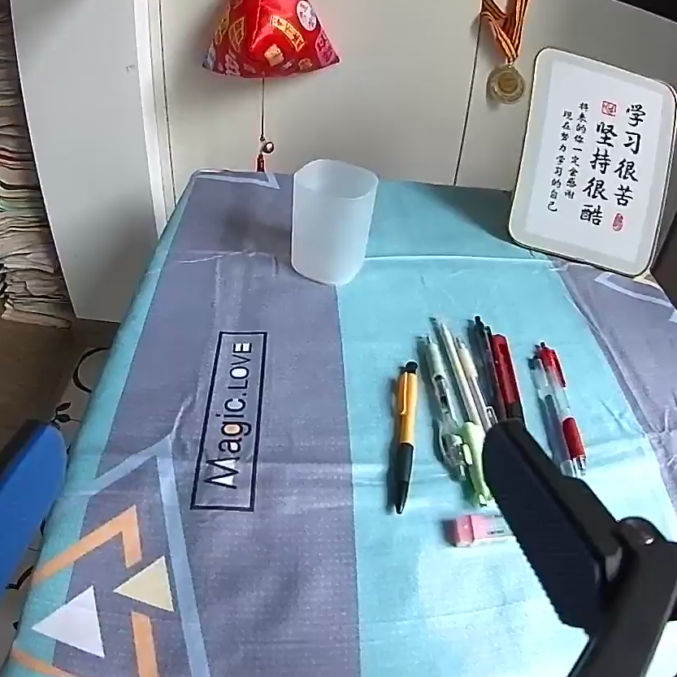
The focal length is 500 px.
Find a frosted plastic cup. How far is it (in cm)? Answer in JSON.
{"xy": [333, 248], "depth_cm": 44.5}
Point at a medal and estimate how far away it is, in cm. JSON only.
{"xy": [505, 83], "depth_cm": 72.4}
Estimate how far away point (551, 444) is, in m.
0.319
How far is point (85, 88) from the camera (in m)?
0.742
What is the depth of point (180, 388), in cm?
36.1
